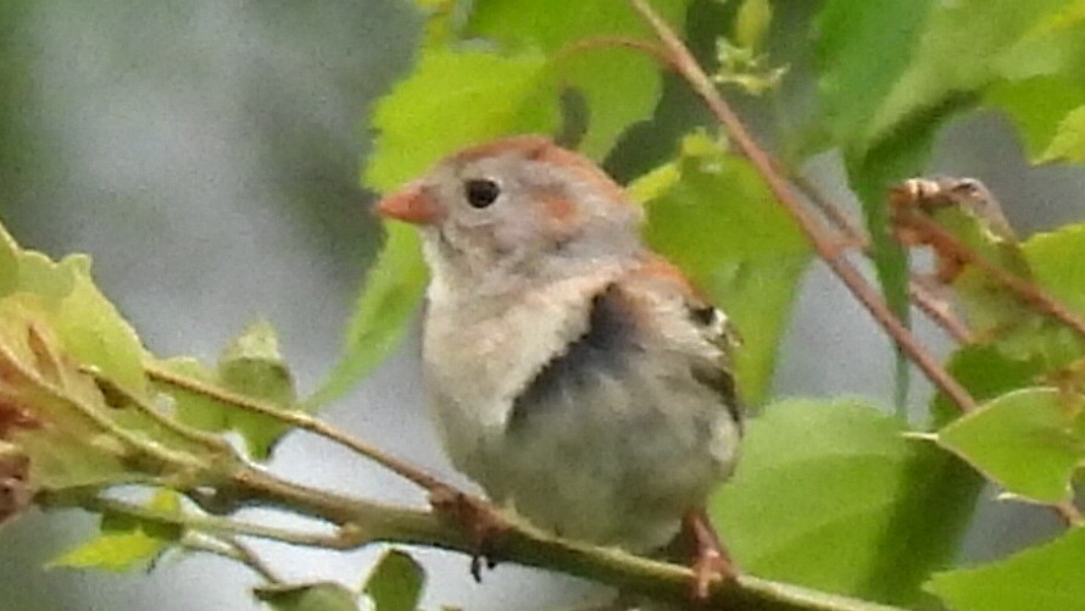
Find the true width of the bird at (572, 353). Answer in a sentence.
Edge to edge, the bird at (572, 353) spans 5 cm.

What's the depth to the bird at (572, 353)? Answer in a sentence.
In this image, the depth of the bird at (572, 353) is roughly 56 cm.

